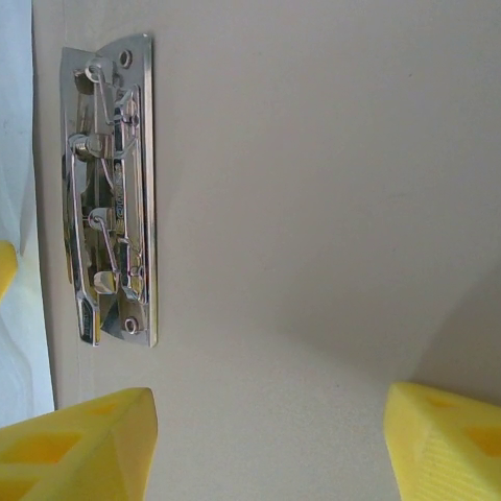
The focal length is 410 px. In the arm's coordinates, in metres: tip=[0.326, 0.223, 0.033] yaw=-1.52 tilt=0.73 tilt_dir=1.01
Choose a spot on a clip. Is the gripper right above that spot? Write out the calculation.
Clip: pixel (110, 188)
Where the gripper would land: (308, 383)
Error right in the picture ~ -0.071 m
Error up in the picture ~ 0.056 m
Picture right, in the arm's axes = (cos(yaw), sin(yaw)) = (cos(-1.52), sin(-1.52)) = (0.051, -0.999)
Picture up, in the arm's axes = (-sin(yaw), cos(yaw)) = (0.999, 0.051)
Move = error right * picture right + error up * picture up = -0.071 * (0.051, -0.999) + 0.056 * (0.999, 0.051) = (0.052, 0.074) m
Goal = tip + move = (0.326, 0.223) + (0.052, 0.074) = (0.378, 0.297) m
Length of the move = sqrt(0.052**2 + 0.074**2) = 0.090 m
Lined up (within 0.02 m)? 0.090 >= 0.02, so no
